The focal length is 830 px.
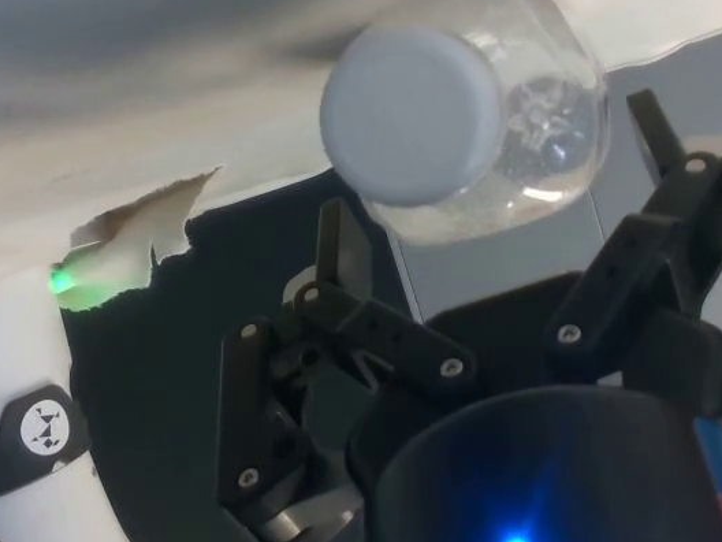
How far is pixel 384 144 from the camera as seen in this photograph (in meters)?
0.147

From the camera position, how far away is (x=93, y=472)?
622 mm

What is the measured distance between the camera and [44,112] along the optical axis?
0.201 m

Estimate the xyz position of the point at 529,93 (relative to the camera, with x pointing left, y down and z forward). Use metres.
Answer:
(-0.037, -0.039, 0.181)

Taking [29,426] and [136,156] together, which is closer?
[136,156]

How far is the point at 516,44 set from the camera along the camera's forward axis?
0.594 feet

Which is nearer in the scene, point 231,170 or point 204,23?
point 204,23

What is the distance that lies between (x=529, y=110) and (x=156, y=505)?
114.6 centimetres

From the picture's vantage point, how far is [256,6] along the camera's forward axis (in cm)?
16.2

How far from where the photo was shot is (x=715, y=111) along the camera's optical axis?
4.161ft

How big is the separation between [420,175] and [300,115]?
230 millimetres

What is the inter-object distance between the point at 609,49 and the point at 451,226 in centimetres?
39.7

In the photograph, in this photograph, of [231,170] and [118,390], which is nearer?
[231,170]

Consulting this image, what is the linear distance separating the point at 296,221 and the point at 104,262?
54.8cm

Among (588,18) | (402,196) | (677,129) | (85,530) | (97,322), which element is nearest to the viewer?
(402,196)

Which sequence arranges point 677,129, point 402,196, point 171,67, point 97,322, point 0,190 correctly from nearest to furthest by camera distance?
point 402,196
point 171,67
point 0,190
point 97,322
point 677,129

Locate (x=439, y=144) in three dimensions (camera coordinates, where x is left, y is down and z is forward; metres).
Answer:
(-0.014, -0.022, 0.144)

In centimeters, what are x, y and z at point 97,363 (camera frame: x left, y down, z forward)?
(36.7, 12.9, 118.1)

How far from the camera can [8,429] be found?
0.558 m

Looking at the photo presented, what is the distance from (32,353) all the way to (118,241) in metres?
0.097

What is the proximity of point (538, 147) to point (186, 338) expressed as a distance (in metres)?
1.032

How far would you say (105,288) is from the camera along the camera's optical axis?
0.667 metres

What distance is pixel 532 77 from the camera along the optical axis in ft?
0.597
